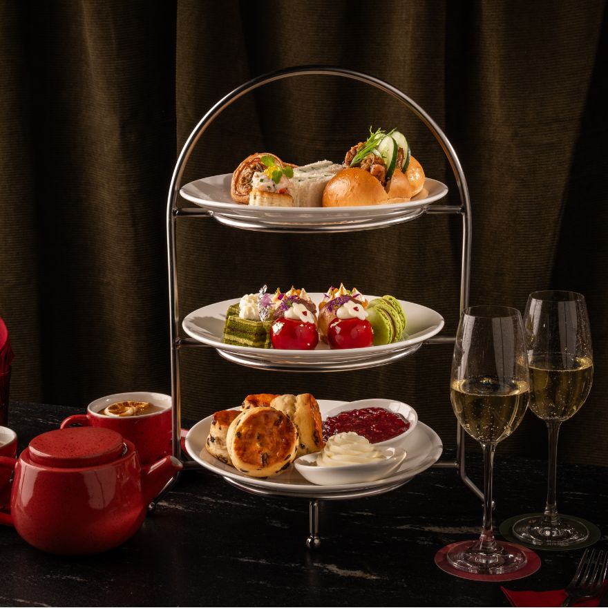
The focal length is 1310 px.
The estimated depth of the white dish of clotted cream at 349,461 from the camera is 1120 millimetres.
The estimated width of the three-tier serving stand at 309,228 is 266 millimetres.
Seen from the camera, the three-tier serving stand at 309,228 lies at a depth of 1111 millimetres.
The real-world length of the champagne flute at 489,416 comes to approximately 217 millimetres.
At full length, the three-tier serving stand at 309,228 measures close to 430 millimetres.
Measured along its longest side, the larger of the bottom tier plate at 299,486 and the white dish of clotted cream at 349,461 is the bottom tier plate.
